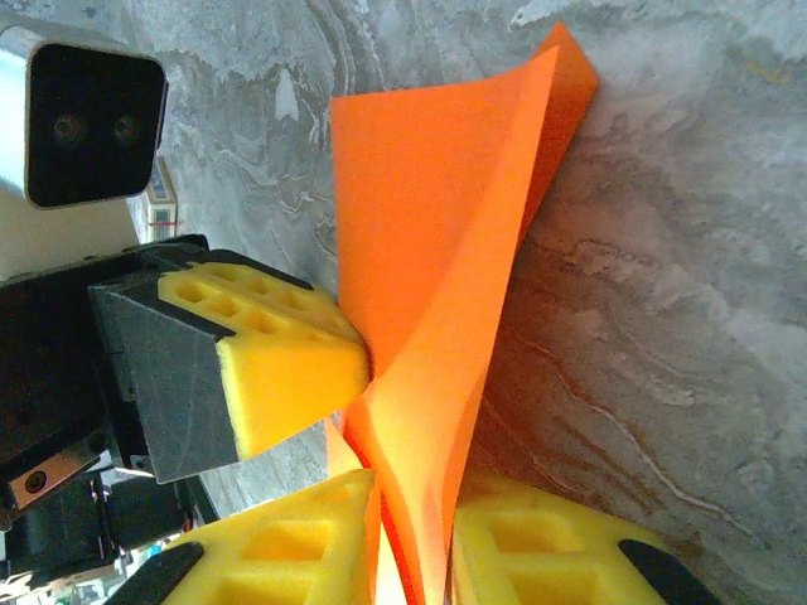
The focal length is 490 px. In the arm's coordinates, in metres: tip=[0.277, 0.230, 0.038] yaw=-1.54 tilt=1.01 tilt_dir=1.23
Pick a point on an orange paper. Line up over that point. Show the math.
Orange paper: pixel (447, 169)
Where the gripper would land: (502, 456)
Error right in the picture ≈ -0.003 m
Error up in the picture ≈ 0.060 m
Picture right, in the arm's axes = (cos(yaw), sin(yaw)) = (cos(-1.54), sin(-1.54)) = (0.031, -1.000)
Picture up, in the arm's axes = (-sin(yaw), cos(yaw)) = (1.000, 0.031)
Move = error right × picture right + error up × picture up = -0.003 × (0.031, -1.000) + 0.060 × (1.000, 0.031) = (0.060, 0.005) m
Target = tip + move = (0.277, 0.230) + (0.060, 0.005) = (0.337, 0.235) m
Distance to move = √(0.060² + 0.005²) = 0.060 m
Already lined up (within 0.02 m)? 0.060 ≥ 0.02, so no
